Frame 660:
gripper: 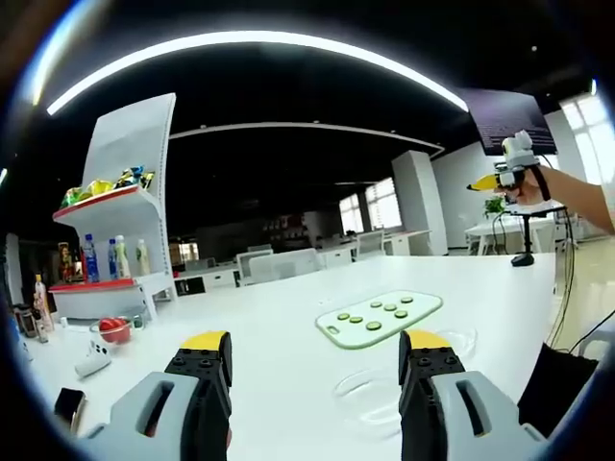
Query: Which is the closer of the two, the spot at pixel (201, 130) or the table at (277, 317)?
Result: The table at (277, 317)
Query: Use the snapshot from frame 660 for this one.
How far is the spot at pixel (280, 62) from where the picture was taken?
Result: 1.7 meters
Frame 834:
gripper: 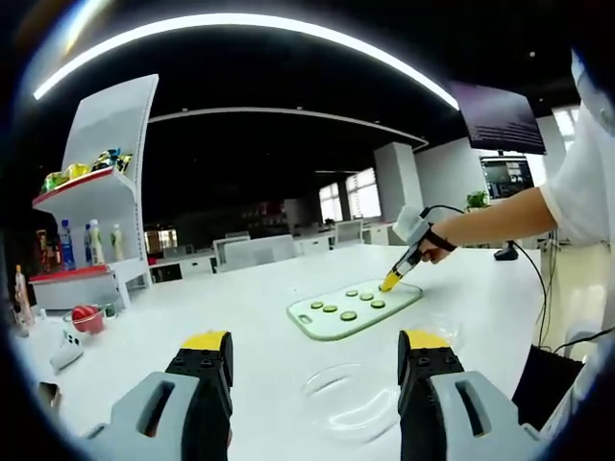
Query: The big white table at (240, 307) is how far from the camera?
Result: 0.5 meters
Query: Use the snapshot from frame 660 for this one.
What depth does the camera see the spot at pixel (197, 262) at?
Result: 3.2 meters
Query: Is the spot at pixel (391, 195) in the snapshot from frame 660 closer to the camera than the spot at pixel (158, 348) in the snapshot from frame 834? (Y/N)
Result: N
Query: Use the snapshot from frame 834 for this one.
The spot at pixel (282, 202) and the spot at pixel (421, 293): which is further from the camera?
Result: The spot at pixel (282, 202)
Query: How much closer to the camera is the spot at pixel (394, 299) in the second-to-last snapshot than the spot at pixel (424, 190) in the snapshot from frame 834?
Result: 4.1 meters
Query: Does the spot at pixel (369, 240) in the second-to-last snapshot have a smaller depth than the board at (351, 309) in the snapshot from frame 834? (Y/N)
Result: N
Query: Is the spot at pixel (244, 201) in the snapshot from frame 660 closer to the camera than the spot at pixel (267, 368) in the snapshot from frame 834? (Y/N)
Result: N
